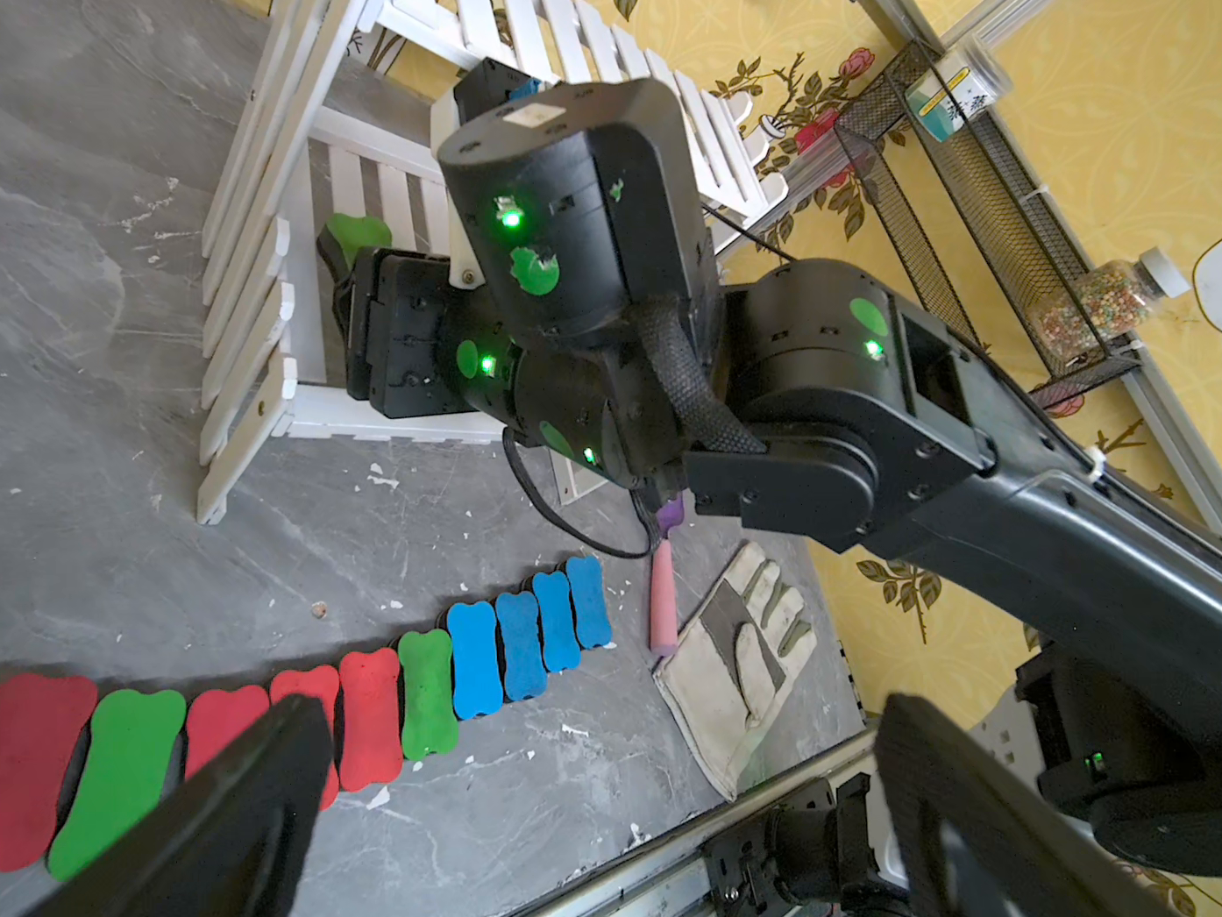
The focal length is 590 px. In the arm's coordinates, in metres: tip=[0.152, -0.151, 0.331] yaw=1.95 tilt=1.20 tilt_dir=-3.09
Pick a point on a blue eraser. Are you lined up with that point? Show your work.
Blue eraser: pixel (516, 607)
Where the gripper would land if lowered vertically: (190, 800)
Offset right in the picture ≈ 0.179 m
Offset up in the picture ≈ 0.122 m
Picture right, in the arm's axes = (cos(yaw), sin(yaw)) = (cos(1.95), sin(1.95)) = (-0.370, 0.929)
Picture up, in the arm's axes = (-sin(yaw), cos(yaw)) = (-0.929, -0.370)
Move = offset right * picture right + offset up * picture up = 0.179 * (-0.370, 0.929) + 0.122 * (-0.929, -0.370) = (-0.180, 0.121) m
Target = tip + move = (0.152, -0.151) + (-0.180, 0.121) = (-0.028, -0.030) m
Length of the move = sqrt((-0.180)^2 + 0.121^2) = 0.217 m
Lined up (within 0.02 m)? 0.217 >= 0.02, so no
